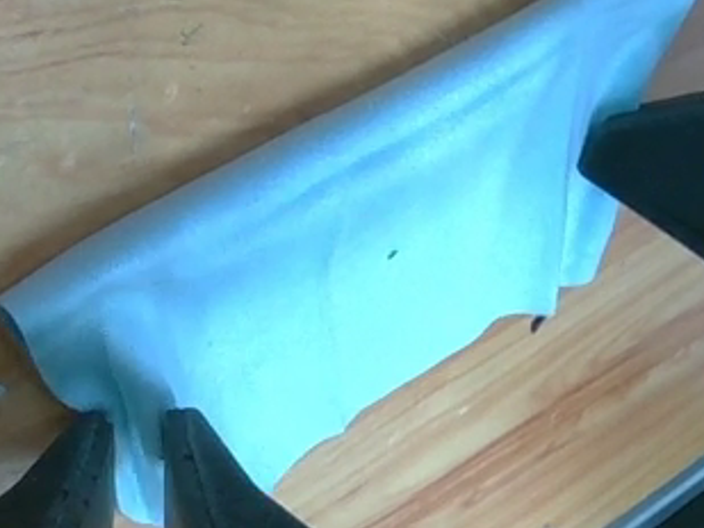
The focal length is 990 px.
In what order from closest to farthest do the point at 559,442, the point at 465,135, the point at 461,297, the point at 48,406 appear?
the point at 48,406 < the point at 465,135 < the point at 461,297 < the point at 559,442

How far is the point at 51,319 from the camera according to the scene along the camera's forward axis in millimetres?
127

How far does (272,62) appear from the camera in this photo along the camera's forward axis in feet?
0.46

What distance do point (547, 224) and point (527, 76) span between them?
0.04m

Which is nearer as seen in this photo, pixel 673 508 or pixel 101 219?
pixel 101 219

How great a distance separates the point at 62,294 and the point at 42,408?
21 mm

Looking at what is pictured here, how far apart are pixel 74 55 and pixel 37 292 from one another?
3.1 cm

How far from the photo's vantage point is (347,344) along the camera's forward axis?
0.577 ft

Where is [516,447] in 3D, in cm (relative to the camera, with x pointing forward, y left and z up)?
(24.5, -3.7, -4.4)

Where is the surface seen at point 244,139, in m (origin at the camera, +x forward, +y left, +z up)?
(0.143, 0.016, 0.018)

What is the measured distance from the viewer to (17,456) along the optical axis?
138 mm

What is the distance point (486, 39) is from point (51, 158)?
7.8 cm

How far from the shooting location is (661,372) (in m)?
0.28

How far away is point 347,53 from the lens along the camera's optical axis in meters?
0.15

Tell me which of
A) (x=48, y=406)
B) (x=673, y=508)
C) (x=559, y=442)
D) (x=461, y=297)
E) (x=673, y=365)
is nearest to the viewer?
(x=48, y=406)

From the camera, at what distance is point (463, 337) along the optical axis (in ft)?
0.66

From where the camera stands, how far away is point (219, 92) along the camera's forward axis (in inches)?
5.36

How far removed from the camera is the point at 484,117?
0.560 ft

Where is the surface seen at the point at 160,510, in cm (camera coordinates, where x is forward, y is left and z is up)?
(16.0, 3.2, -4.1)

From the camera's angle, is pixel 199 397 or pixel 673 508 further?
pixel 673 508

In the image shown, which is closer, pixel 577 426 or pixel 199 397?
pixel 199 397

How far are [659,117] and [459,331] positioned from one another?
0.170 ft
